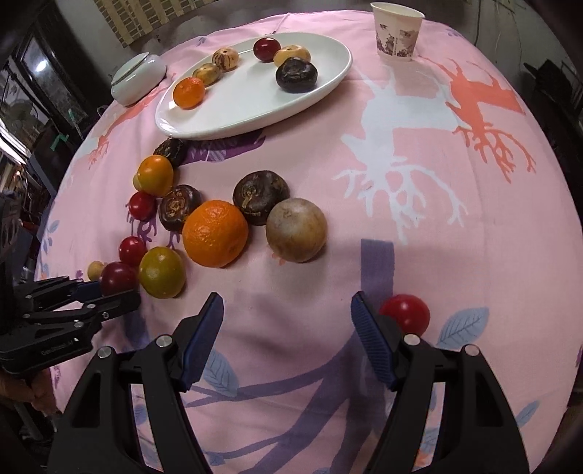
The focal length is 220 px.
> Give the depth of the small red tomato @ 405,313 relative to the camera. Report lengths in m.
0.108
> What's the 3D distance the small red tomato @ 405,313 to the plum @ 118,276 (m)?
0.209
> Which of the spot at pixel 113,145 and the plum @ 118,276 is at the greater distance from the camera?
spot at pixel 113,145
